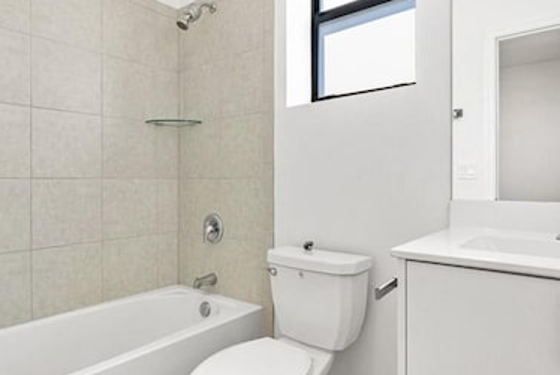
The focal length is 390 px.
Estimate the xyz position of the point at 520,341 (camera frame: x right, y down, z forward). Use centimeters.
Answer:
(49, 31, 82)

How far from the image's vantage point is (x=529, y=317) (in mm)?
813

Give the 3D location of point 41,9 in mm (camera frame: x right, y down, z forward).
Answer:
(-1094, -816, 1735)

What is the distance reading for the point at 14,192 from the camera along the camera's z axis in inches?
66.3

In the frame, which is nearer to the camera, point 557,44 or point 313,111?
point 557,44

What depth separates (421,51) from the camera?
57.3 inches

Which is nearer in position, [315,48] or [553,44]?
[553,44]

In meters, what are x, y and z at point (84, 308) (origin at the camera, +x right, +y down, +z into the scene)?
(-0.95, 0.58, 1.93)

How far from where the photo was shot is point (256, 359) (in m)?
1.39

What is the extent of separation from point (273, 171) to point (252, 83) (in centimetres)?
47

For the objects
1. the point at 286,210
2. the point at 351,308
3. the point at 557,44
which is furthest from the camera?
the point at 286,210

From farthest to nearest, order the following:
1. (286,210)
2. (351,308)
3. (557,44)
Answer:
(286,210)
(351,308)
(557,44)

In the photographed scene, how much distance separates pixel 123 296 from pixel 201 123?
1.03m

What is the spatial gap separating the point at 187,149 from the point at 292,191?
0.80 metres

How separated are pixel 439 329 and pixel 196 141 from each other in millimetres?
1687

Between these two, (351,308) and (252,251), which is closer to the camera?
(351,308)

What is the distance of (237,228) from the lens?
81.9 inches

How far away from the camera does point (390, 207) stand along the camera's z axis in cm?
155

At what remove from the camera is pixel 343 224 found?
5.54ft

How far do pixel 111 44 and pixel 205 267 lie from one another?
131 cm

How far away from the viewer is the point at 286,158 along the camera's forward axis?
186 cm

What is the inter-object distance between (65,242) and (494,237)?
5.89ft

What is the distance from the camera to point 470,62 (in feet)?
4.46
